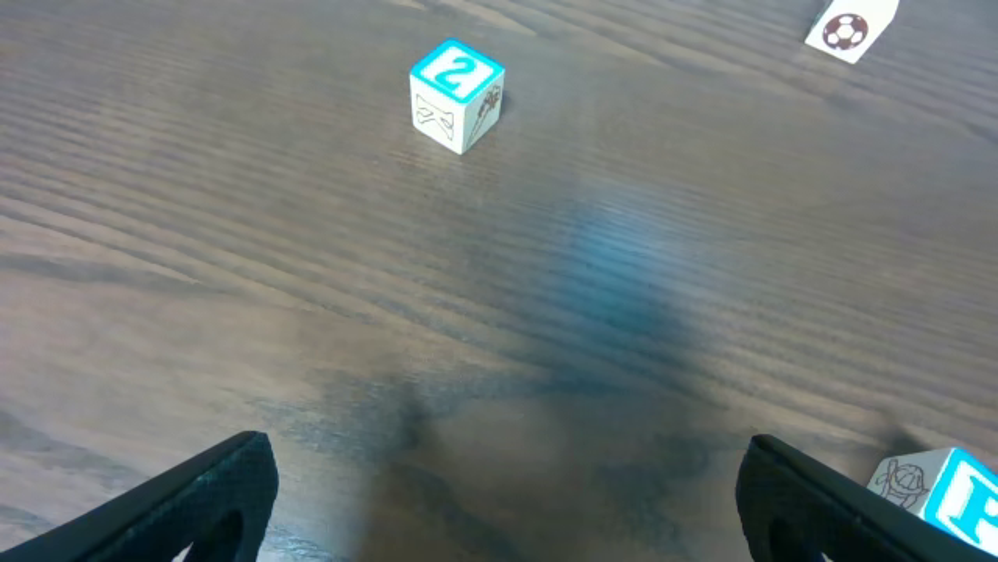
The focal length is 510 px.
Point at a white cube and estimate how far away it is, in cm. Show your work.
Pixel: (456, 78)
Opposite edges: (412, 69), (496, 119)
Span in the image = √((496 - 412)² + (119 - 69)²) = 98 px
Physical span ≈ 4.3 cm
Depth = focal length × physical span / span in the image = 510 × 4.3 / 98 = 22.4 cm
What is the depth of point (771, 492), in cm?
8.4
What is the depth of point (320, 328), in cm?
18.6
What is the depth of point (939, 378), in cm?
20.1
